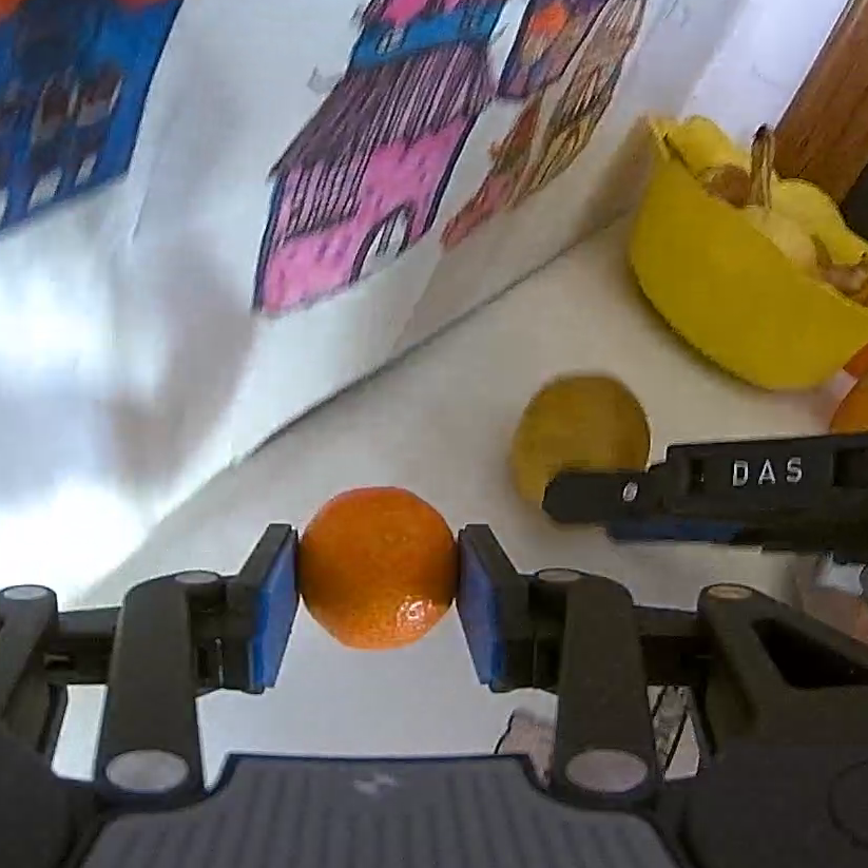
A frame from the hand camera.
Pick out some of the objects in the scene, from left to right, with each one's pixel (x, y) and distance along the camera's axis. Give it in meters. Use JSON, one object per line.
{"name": "yellow round fruit", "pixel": [579, 421], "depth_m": 0.277}
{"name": "garlic bulb", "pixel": [789, 237], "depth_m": 0.376}

